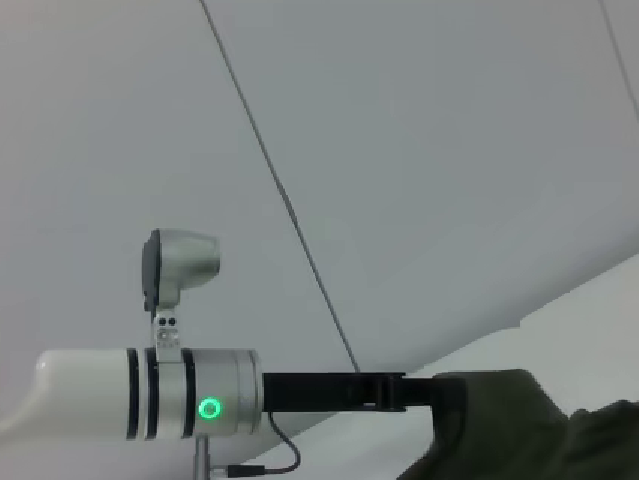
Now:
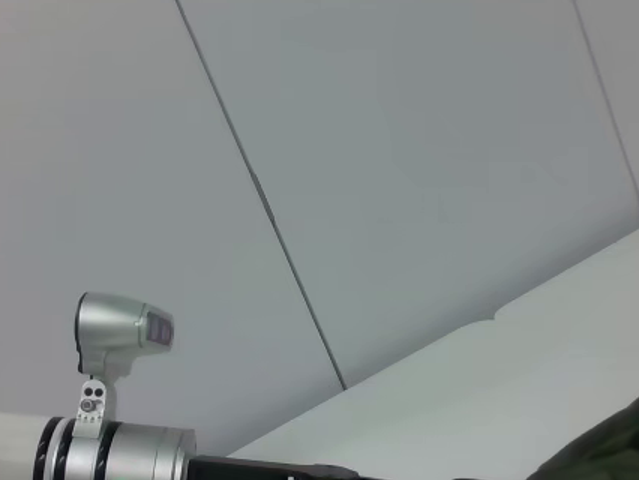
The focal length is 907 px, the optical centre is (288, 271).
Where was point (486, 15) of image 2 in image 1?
[514, 21]
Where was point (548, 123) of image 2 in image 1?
[575, 129]
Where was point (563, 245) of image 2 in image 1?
[589, 252]
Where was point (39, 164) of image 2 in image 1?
[65, 166]
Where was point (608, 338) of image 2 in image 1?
[634, 347]
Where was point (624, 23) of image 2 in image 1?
out of view
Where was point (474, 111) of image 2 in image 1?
[500, 117]
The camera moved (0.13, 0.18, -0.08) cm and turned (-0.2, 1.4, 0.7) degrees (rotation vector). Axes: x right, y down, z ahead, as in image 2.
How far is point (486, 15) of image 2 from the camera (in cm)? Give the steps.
In image 1: (514, 21)
Lens distortion: small
With the camera's turn undone = (514, 21) rotated by (0.2, -1.4, -0.7) degrees = (488, 16)
Disparity in x = 488 − 486 = 2 px, too small to triangulate
Depth by eye ≈ 91.9 cm
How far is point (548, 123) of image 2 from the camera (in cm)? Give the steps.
In image 1: (575, 129)
Lens distortion: small
With the camera's turn undone = (575, 129) rotated by (0.2, -1.4, -0.7) degrees = (549, 123)
Disparity in x = 549 − 548 = 1 px, too small to triangulate
Depth by eye ≈ 96.5 cm
